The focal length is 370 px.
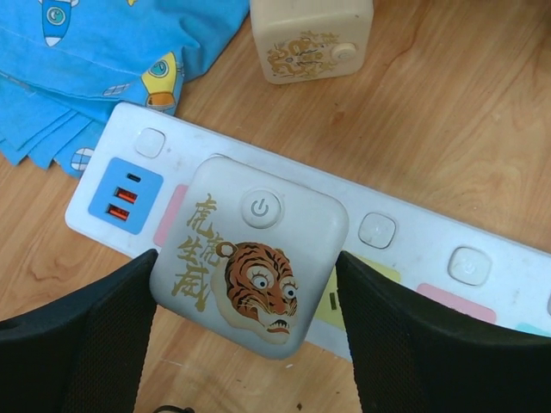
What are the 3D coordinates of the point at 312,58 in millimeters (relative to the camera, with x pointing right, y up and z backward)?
(19, 79, -199)

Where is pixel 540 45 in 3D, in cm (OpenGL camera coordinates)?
(14.6, 8.9, -21.5)

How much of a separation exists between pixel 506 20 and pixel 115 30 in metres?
0.233

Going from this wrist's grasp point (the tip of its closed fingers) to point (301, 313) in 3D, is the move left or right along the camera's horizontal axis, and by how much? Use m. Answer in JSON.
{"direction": "right", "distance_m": 0.019}

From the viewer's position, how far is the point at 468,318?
8.5 cm

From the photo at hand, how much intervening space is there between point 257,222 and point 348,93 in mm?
132

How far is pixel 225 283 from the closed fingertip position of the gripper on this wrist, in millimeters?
30

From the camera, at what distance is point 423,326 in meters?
0.079

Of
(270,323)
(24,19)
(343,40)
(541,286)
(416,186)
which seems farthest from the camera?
(24,19)

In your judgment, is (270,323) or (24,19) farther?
(24,19)

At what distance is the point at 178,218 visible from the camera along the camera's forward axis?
0.126 metres

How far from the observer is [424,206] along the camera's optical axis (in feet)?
0.674

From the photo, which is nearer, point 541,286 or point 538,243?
point 541,286

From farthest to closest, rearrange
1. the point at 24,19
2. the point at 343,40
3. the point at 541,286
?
the point at 24,19 > the point at 343,40 > the point at 541,286

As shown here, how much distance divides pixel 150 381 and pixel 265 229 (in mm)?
140

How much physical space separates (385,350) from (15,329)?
3.39 inches

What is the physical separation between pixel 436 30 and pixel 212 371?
23.3cm

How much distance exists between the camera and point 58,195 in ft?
0.753

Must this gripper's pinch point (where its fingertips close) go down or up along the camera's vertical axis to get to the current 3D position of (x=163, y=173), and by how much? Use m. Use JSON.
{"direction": "up", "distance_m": 0.037}

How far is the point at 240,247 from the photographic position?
121 millimetres

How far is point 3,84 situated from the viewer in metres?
0.235

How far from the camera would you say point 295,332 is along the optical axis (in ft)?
0.379

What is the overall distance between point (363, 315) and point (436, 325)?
4.0 centimetres

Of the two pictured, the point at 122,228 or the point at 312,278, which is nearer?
the point at 312,278

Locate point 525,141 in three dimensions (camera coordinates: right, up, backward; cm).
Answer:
(13.3, 3.5, -20.6)

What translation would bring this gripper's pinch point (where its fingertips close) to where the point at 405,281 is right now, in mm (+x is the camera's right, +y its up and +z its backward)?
(69, -14, -22)

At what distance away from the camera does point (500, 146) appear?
0.207 meters
